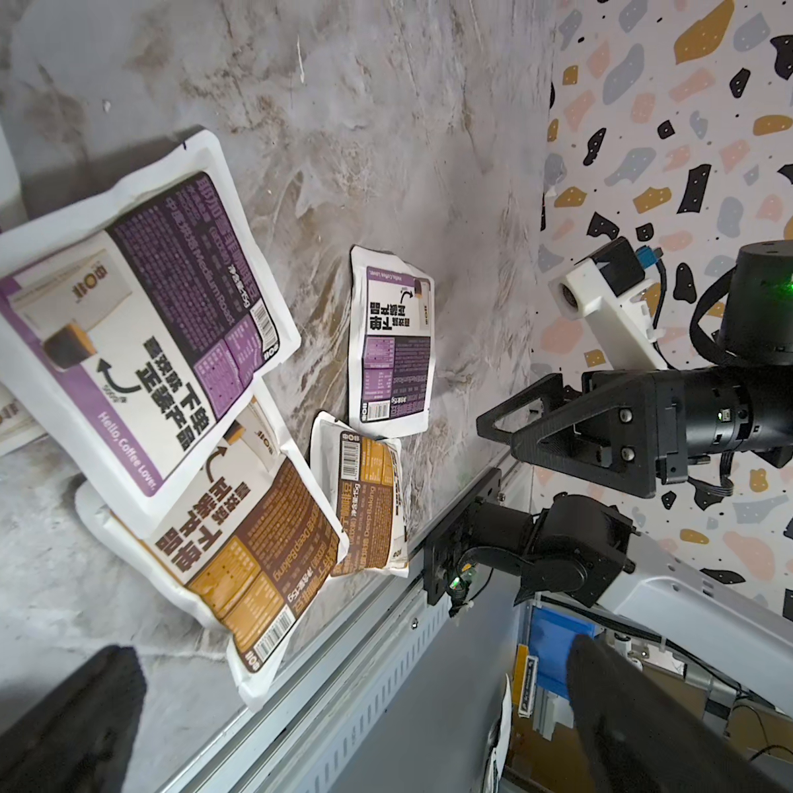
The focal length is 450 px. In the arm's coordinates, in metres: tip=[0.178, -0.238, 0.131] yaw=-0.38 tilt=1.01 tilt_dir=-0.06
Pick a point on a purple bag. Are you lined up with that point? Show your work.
Purple bag: pixel (139, 330)
Going straight down, the gripper lands at: (81, 526)
Gap right in the picture ~ 0.021 m
Gap up in the picture ~ 0.064 m
Picture right, in the arm's axes = (cos(yaw), sin(yaw)) = (cos(-0.38), sin(-0.38)) = (0.929, -0.371)
Picture up, in the arm's axes = (-sin(yaw), cos(yaw)) = (0.371, 0.929)
Move = gap right * picture right + gap up * picture up = 0.021 * (0.929, -0.371) + 0.064 * (0.371, 0.929) = (0.043, 0.052) m
New position = tip + move = (0.178, -0.238) + (0.043, 0.052) = (0.221, -0.186) m
Length of the move = sqrt(0.043**2 + 0.052**2) = 0.067 m
Lined up (within 0.02 m)? 0.067 >= 0.02, so no
